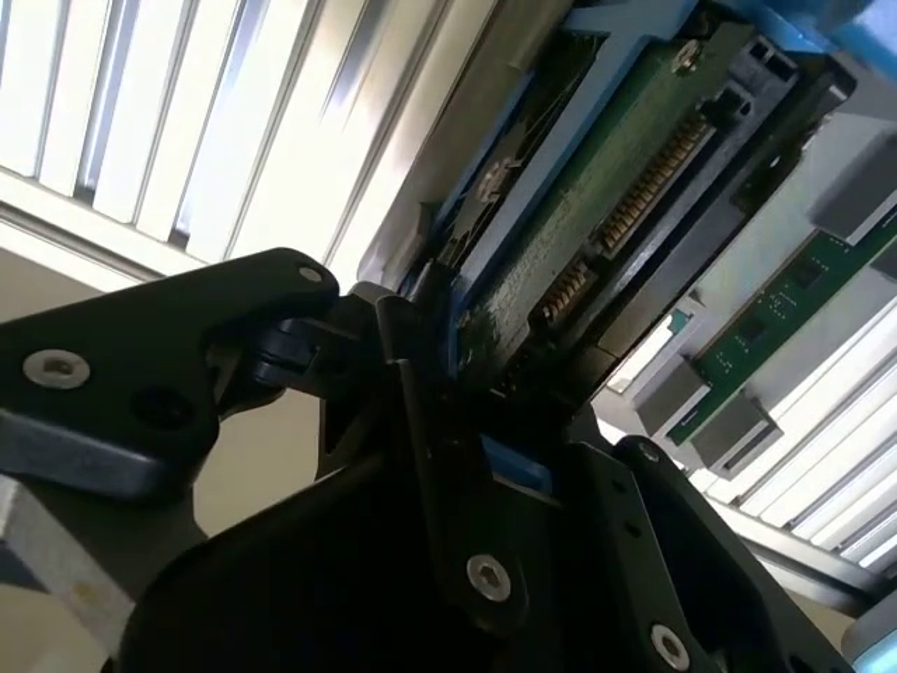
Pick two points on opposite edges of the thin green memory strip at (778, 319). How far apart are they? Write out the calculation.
Actual size ≈ 2.2 cm
Endpoints: (756, 296), (793, 334)
Size in pixels = √((793 - 756)² + (334 - 296)²) = 53 px
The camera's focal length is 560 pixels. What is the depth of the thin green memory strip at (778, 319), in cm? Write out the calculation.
Depth = focal length × actual size / size in pixels = 560 × 2.2 / 53 = 23.2 cm
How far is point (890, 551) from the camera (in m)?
0.323
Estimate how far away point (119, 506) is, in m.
0.065
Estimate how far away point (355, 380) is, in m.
0.112
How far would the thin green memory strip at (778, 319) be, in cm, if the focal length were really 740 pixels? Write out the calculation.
Depth = focal length × actual size / size in pixels = 740 × 2.2 / 53 = 30.7 cm
